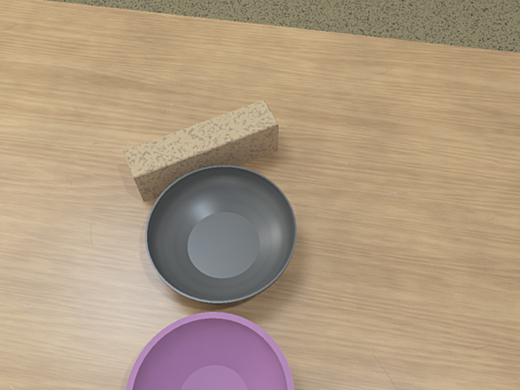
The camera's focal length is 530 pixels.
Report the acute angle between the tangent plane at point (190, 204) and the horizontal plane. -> 31 deg
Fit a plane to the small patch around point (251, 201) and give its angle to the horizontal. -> 30 deg
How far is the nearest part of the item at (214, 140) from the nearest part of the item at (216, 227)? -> 6 millimetres
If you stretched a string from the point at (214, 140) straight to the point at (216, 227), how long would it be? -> 58 millimetres
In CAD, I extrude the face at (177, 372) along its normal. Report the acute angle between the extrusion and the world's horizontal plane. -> 53 deg
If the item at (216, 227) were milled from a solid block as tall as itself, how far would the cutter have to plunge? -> 22 millimetres
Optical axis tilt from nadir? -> 29 deg
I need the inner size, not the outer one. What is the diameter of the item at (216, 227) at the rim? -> 91 millimetres
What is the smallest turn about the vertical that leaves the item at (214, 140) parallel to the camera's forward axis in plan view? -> 67 deg
